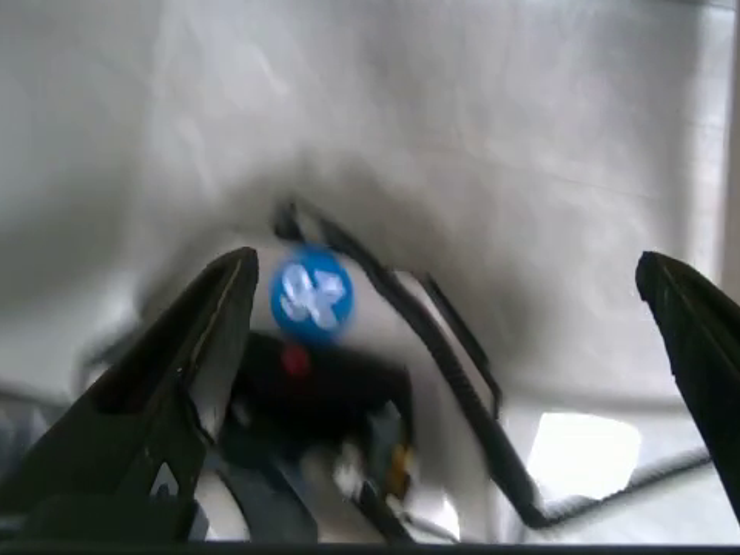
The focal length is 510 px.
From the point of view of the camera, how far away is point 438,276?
750mm

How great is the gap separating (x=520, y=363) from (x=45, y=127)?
2.374ft

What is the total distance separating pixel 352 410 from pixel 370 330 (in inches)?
3.40

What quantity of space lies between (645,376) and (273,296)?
0.524m

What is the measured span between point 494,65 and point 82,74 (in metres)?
0.579

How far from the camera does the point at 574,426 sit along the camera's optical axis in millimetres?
707

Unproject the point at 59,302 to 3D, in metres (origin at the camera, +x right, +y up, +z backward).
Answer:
(-0.465, -0.038, -0.799)

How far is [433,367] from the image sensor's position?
520mm

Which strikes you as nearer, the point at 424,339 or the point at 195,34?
the point at 424,339

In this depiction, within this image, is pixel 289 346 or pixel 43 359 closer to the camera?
pixel 289 346

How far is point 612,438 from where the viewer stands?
0.694m

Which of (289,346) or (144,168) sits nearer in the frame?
(289,346)

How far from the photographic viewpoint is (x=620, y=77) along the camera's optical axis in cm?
68.6

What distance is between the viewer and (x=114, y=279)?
876 millimetres

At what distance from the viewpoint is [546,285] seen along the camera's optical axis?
0.714 m

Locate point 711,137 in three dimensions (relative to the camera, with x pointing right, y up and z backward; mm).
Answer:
(475, 194, -659)

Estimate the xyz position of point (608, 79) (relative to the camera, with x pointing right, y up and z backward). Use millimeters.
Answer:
(340, 283, -690)

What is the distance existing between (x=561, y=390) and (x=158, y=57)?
2.682 ft

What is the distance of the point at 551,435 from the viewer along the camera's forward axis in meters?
0.715

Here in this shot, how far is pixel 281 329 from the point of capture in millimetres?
548

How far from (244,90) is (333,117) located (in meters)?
0.159
